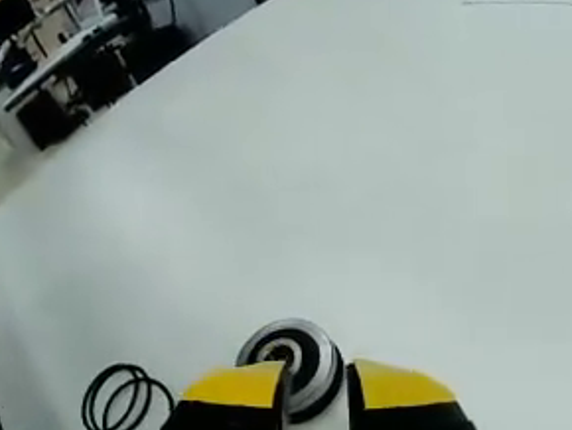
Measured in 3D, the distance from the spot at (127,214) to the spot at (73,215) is 8.5 centimeters.
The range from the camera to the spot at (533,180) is 19.0 centimeters.
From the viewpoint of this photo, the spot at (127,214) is 33.2 centimeters away.
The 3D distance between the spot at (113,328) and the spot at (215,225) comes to 9.4 centimeters.
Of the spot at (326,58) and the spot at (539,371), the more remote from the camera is the spot at (326,58).
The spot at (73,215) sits 37.2 centimeters from the camera.
